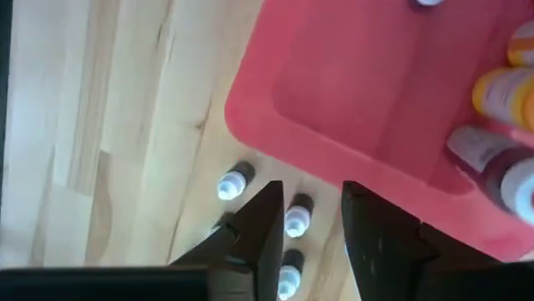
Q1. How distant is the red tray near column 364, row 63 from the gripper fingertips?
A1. 0.151 m.

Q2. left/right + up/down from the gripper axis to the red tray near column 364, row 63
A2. 0.044 m right, 0.026 m up.

